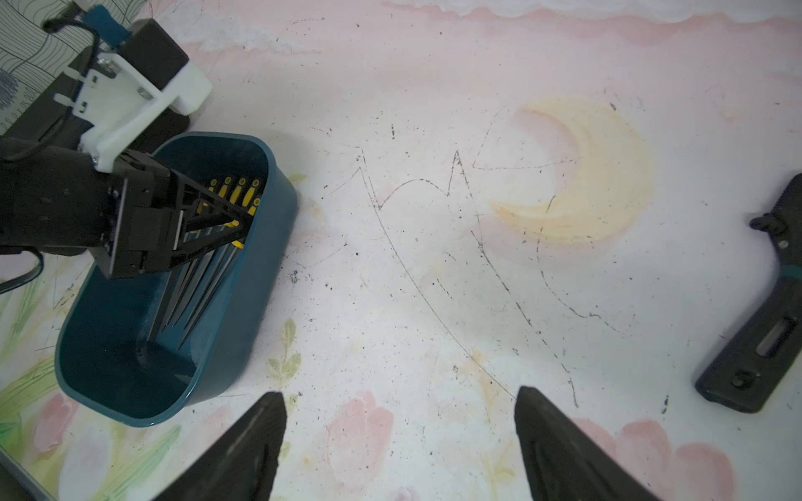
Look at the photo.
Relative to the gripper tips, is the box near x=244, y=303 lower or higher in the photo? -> higher
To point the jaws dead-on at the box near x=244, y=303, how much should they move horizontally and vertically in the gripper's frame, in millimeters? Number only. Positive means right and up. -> (-138, -67)
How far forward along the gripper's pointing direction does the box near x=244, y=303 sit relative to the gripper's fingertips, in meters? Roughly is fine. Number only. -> 0.14
